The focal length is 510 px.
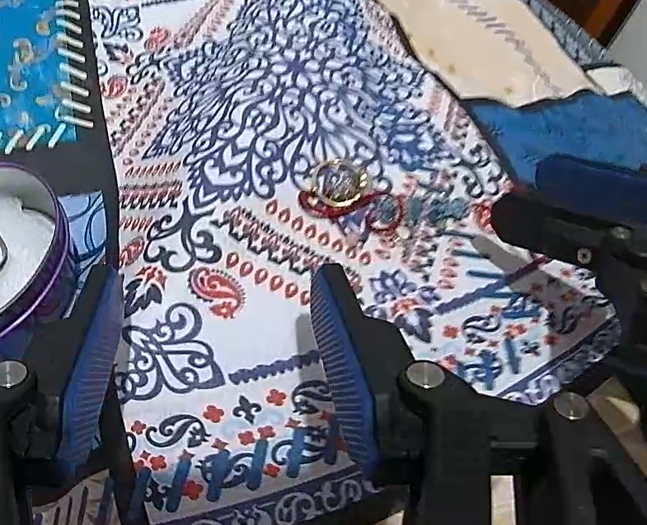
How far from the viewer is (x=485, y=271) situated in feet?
0.577

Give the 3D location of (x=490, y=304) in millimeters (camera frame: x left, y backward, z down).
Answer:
(-57, -166, 16)

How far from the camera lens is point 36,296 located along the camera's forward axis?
140mm

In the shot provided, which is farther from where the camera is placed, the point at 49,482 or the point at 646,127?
the point at 646,127

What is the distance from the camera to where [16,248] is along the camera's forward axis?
0.148m

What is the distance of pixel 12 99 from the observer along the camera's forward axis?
0.196 meters

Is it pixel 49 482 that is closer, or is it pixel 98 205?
pixel 49 482

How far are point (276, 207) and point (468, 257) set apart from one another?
0.234 ft

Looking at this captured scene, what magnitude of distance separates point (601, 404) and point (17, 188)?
209mm

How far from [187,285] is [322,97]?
94mm

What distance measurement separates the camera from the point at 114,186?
0.194 m

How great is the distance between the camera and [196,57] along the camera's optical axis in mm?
220

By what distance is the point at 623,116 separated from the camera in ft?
0.944

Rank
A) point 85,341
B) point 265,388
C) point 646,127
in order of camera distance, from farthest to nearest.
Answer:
point 646,127
point 265,388
point 85,341

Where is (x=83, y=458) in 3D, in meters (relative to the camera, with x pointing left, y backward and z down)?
(0.039, -0.077, 0.036)

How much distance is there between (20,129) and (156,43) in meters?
0.087

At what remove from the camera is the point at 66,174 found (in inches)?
7.48

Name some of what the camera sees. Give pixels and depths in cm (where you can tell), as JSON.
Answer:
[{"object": "gold ring", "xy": [341, 188]}, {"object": "patchwork bedspread", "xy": [241, 49], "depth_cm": 20.1}]
